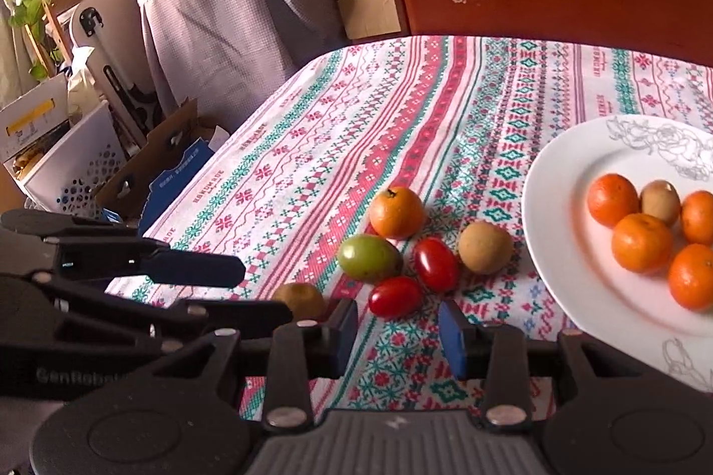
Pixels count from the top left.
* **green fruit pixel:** (368, 257)
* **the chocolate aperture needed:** No chocolate visible.
